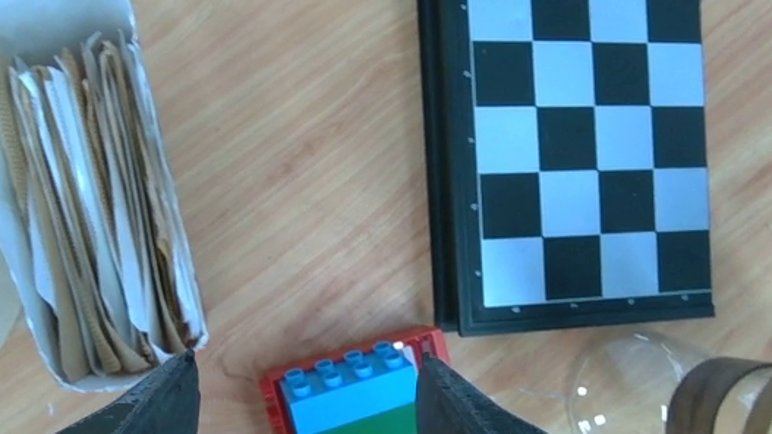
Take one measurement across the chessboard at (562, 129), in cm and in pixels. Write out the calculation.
Physical size ~ 16.0 cm
Opposite edges: (427, 135), (703, 124)
Apparent size = sqrt((703 - 427)**2 + (135 - 124)**2) = 276 px
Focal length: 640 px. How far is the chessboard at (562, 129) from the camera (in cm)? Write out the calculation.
Depth = focal length * physical size / apparent size = 640 * 16.0 / 276 = 37.1 cm
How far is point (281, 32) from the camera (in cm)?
35.8
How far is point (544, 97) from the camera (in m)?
0.346
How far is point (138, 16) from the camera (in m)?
0.344
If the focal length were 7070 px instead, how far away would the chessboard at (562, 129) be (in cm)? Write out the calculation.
Depth = focal length * physical size / apparent size = 7070 * 16.0 / 276 = 409.9 cm
